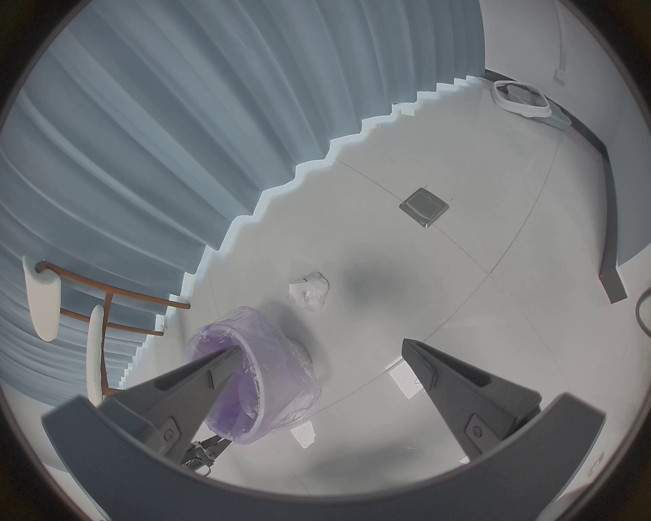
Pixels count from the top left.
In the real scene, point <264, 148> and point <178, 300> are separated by 85.0 centimeters, point to point.
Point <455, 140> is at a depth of 52.4 centimeters.
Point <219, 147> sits 50.1 centimeters from the camera.
